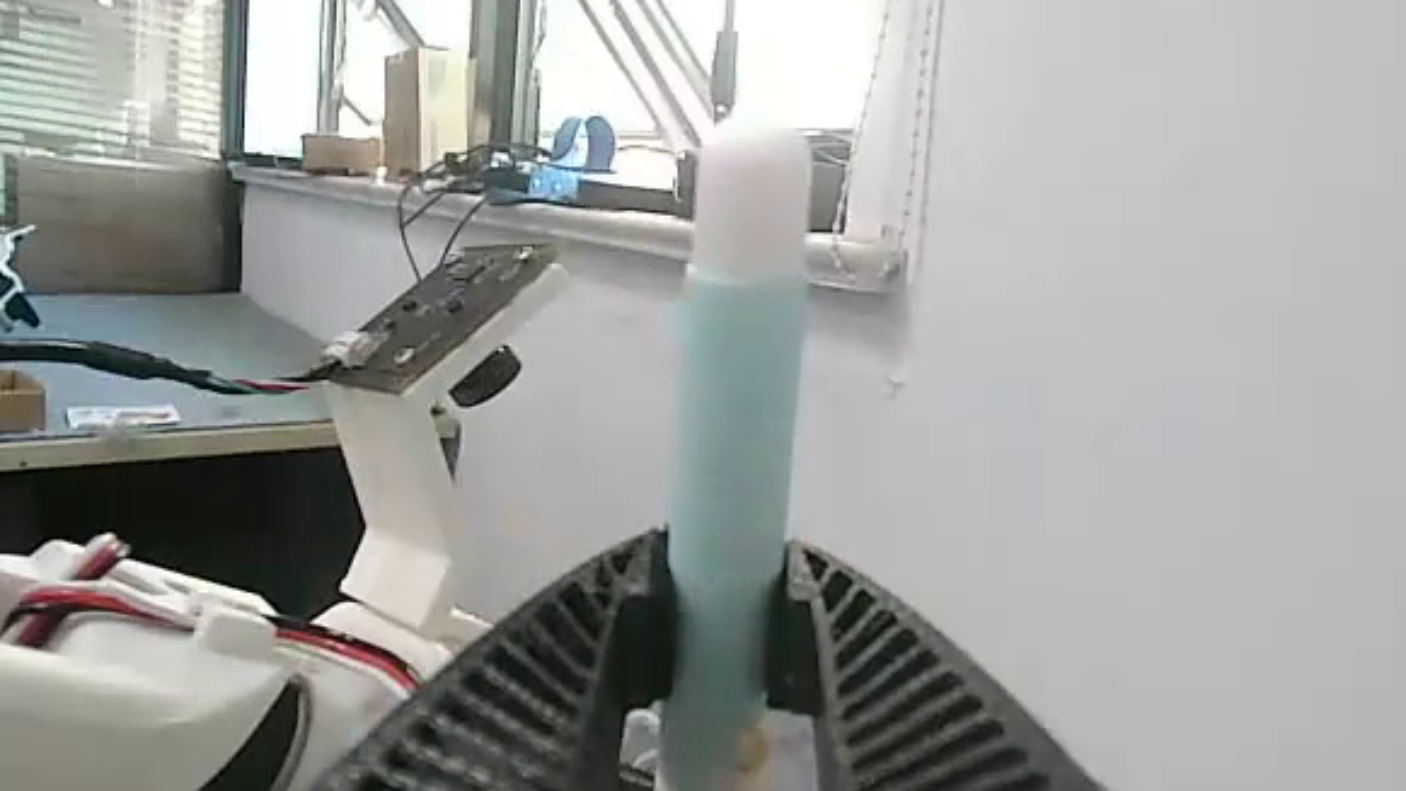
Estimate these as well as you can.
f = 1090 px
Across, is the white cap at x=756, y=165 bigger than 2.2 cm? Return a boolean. false
